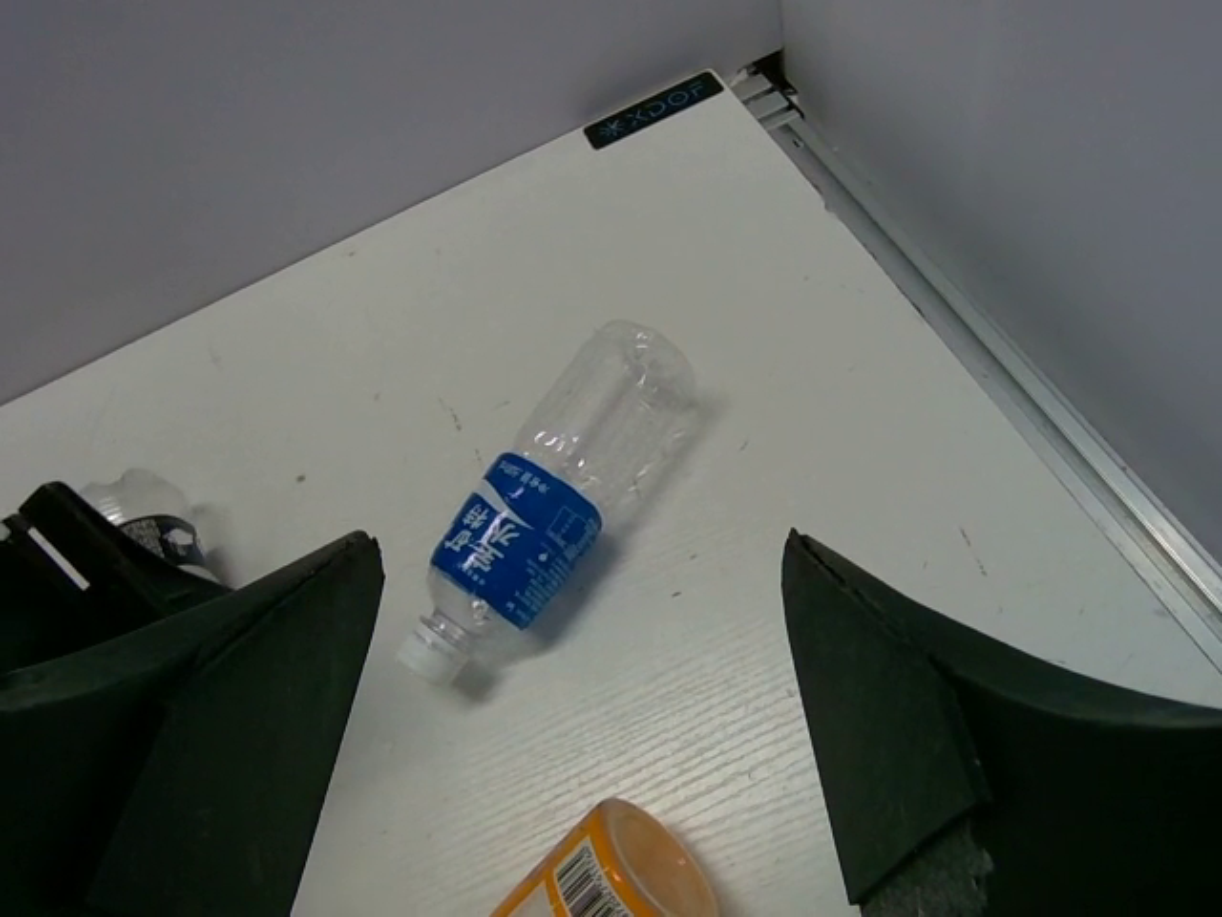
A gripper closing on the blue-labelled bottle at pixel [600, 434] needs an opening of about 6cm.
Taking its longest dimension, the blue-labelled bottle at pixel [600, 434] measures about 21cm.
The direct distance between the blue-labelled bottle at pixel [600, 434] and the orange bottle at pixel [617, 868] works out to 21cm.
